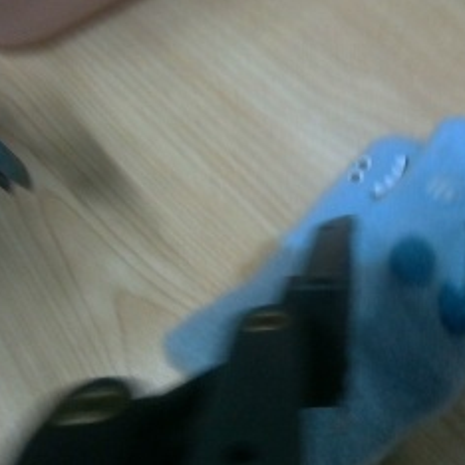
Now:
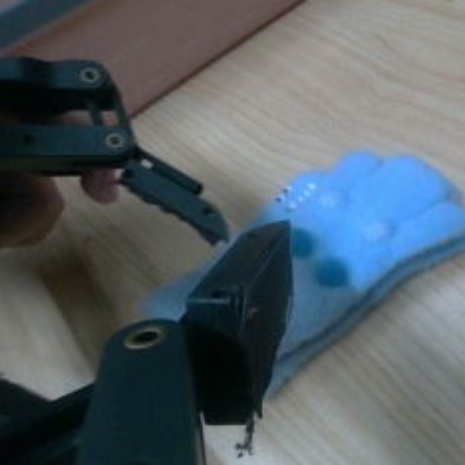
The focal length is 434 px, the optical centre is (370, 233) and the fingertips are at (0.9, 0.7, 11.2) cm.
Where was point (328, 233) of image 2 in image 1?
[447, 243]
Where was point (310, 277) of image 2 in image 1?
[434, 314]
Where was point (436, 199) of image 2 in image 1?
out of view
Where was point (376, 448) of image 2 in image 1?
out of view
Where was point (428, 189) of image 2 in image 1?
out of view
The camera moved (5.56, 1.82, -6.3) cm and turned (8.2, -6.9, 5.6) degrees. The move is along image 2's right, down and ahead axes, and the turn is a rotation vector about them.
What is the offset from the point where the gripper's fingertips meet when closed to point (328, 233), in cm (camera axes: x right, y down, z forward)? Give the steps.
Match in image 1: (447, 243)
Lens distortion: small
With the camera's turn undone = (447, 243) rotated by (-8.2, 6.9, -5.6) degrees = (507, 296)
Shift in x = 507 - 328 = 179 px
Pixels from centre = 507 - 370 = 137 px
Depth = (focal length * move right - pixels from centre * move ahead) / shift = (434 * 5.56 - 137 * (-6.3)) / 179 = (2413.04 - (-863.1)) / 179 = 3276.14 / 179 = 18.3 cm
Right of the camera = (x - centre x) * depth / focal length = (328 - 370) * 18.3 / 434 = -1.8 cm
Down from the camera = (y - centre y) * depth / focal length = (233 - 233) * 18.3 / 434 = 0.0 cm
Offset = (right, down, depth) - fingertips = (-1.8, 0.0, 18.3) - (0.9, 0.7, 11.2) = (-2.7, -0.7, 7.1) cm
Between the fingers? no
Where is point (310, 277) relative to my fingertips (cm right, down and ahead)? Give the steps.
Match in image 1: (434, 314)
Lens distortion: small
With the camera's turn undone = (434, 314) rotated by (-8.2, 6.9, -5.6) degrees = (504, 374)
Shift in x = 504 - 310 = 194 px
Pixels from centre = 504 - 370 = 134 px
Depth = (focal length * move right - pixels from centre * move ahead) / shift = (434 * 5.56 - 134 * (-6.3)) / 194 = (2413.04 - (-844.2)) / 194 = 3257.24 / 194 = 16.8 cm
Right of the camera = (x - centre x) * depth / focal length = (310 - 370) * 16.8 / 434 = -2.3 cm
Down from the camera = (y - centre y) * depth / focal length = (277 - 233) * 16.8 / 434 = 1.7 cm
Offset = (right, down, depth) - fingertips = (-2.3, 1.7, 16.8) - (0.9, 0.7, 11.2) = (-3.2, 1.0, 5.6) cm
Between the fingers? no
